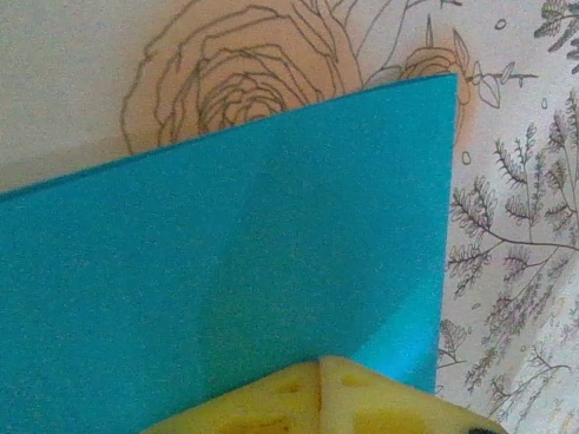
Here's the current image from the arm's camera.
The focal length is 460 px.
How far must the end effector travel sideways and vertically to aim directly at the fern-print table cover near column 102, row 46, in cm? Number only. Positive means left and down. 2.5, -6.6
to point at the teal paper sheet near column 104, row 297 how must the gripper move in left right and up down
(in cm) Number only. Use signs: + is left and down. 2.9, -3.6
Along the viewing direction, how far away is the teal paper sheet, in cm? Number only. 5.9
